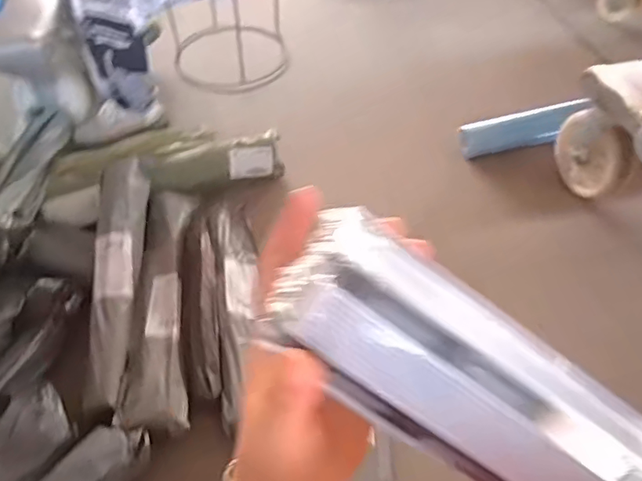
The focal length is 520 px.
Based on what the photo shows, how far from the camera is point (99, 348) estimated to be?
861mm

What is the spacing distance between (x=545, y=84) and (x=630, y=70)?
73.0cm

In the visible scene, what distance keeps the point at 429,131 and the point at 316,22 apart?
2.084 ft

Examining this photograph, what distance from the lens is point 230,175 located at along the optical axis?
1201mm

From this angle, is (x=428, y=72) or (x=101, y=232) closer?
(x=101, y=232)

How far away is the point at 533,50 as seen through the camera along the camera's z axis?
1.828m

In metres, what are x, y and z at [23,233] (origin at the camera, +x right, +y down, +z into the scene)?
(-0.539, -0.012, 0.899)

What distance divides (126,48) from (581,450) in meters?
1.198

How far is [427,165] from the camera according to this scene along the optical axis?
67.73 inches

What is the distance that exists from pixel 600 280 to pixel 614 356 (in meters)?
0.154

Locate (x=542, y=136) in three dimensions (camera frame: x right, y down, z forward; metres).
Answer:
(0.543, -0.260, 1.352)

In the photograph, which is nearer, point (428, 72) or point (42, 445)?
point (42, 445)

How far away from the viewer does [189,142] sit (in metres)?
1.244

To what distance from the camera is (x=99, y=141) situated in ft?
4.555

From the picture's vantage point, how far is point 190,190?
117.8cm

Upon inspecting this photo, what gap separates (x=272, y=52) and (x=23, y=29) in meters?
0.748

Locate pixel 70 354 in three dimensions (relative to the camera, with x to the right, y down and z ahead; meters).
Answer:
(-0.445, 0.202, 0.899)

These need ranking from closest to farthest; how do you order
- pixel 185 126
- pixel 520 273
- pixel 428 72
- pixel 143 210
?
pixel 143 210 → pixel 520 273 → pixel 185 126 → pixel 428 72

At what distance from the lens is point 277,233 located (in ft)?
0.951

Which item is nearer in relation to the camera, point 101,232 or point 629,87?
point 101,232

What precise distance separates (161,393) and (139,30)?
2.666 ft

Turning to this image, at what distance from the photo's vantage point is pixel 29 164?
107.7 cm

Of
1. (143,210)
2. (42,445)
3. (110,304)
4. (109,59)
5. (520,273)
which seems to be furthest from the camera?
(520,273)
